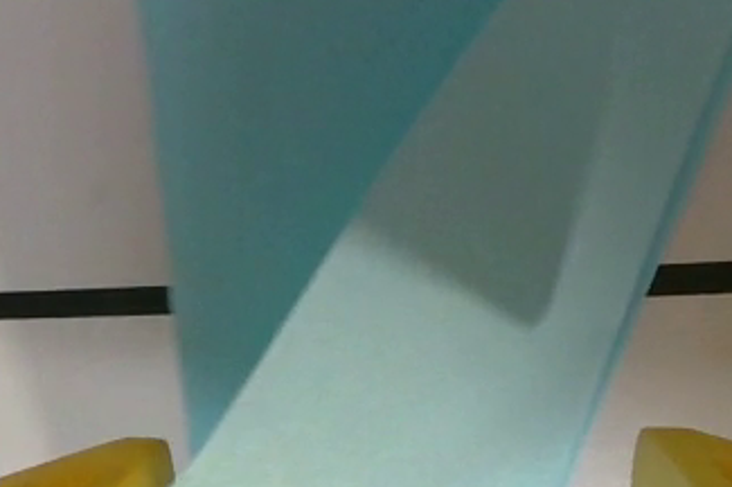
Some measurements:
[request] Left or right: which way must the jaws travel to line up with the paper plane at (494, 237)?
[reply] right
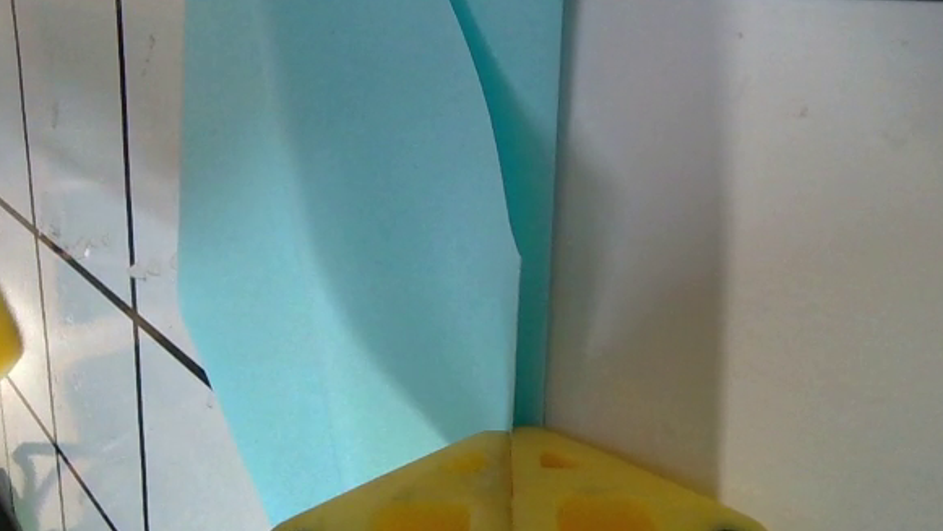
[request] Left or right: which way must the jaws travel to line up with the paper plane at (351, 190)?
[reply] left
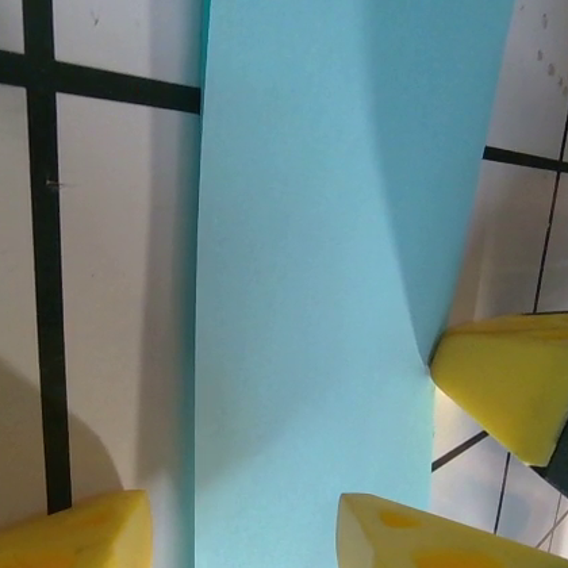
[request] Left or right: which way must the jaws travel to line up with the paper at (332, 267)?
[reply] right
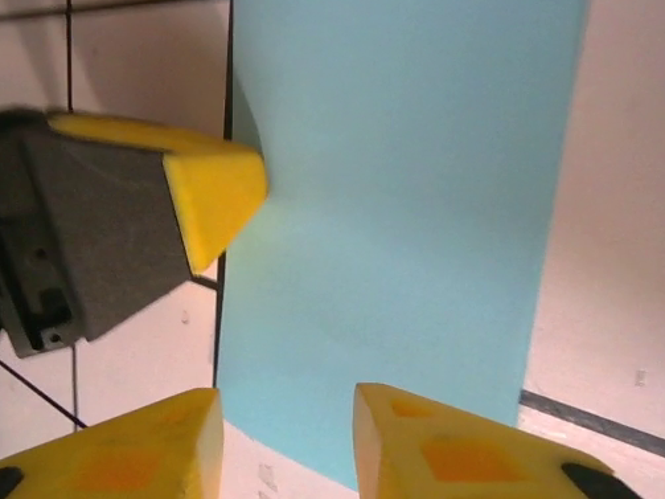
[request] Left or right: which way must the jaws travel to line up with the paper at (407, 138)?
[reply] right
